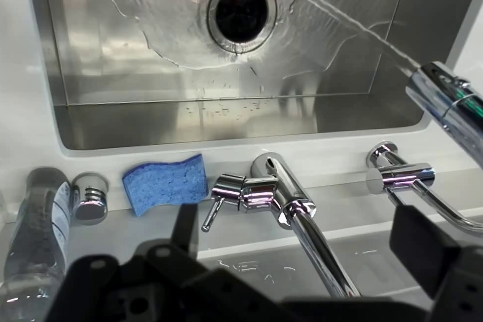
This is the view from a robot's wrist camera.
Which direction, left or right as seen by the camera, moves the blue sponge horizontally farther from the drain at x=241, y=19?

left

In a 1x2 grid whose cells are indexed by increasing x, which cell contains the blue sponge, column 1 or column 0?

column 0

